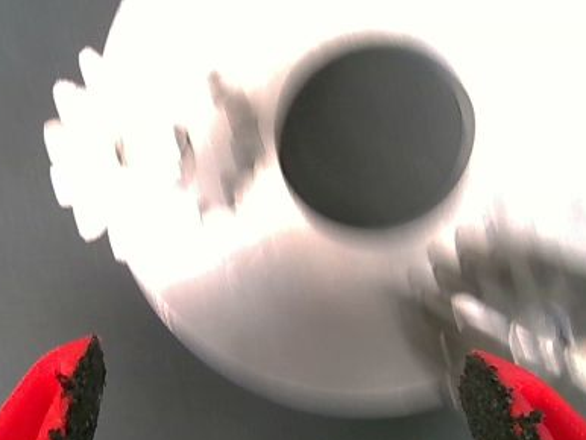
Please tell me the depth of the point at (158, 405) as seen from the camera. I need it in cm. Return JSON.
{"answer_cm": 15.4}

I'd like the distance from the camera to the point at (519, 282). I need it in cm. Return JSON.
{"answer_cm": 15.7}

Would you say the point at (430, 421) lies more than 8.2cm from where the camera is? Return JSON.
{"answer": true}

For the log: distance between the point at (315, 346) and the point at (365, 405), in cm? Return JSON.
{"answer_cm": 2.3}

